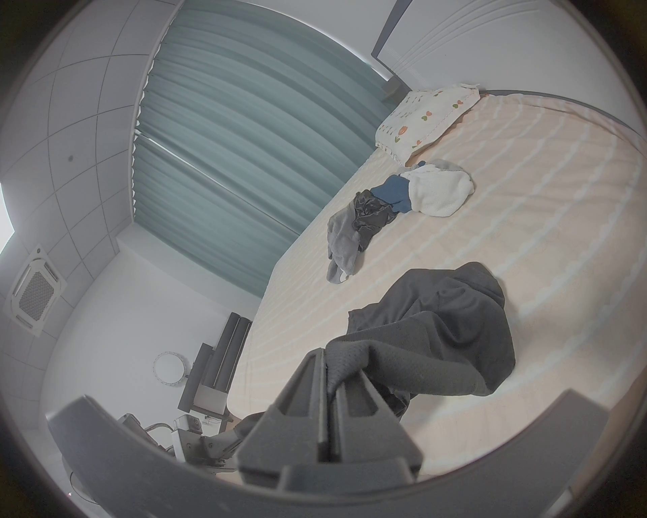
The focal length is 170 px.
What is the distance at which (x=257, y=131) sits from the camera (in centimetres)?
129.2

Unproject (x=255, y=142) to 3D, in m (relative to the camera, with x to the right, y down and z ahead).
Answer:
(-0.627, -1.075, 1.367)

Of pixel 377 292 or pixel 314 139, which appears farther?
pixel 314 139

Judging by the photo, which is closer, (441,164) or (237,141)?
(441,164)

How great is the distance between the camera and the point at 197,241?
7.397 ft

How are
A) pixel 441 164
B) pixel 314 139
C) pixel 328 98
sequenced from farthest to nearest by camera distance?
pixel 314 139 > pixel 328 98 > pixel 441 164

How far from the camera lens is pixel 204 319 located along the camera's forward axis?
2459 millimetres

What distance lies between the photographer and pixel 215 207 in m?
1.853

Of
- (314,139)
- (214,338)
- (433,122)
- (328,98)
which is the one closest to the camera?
(433,122)

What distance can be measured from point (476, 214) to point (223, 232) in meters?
2.463

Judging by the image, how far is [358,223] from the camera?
0.568 m

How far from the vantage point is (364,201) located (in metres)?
0.538

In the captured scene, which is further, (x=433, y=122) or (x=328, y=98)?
(x=328, y=98)

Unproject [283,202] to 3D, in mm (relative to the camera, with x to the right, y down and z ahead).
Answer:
(-421, -599, 1773)

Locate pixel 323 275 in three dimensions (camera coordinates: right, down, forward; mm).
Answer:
(3, 67, 734)

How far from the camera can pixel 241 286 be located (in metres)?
2.887

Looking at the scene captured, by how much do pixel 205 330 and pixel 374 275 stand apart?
3023 mm

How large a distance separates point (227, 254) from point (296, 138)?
1.856 meters

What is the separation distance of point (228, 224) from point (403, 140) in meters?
2.095

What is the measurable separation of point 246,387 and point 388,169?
1.335 metres

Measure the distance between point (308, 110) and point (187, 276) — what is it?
2.829 meters

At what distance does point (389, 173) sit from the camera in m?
0.694

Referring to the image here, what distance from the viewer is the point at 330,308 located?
0.559 metres
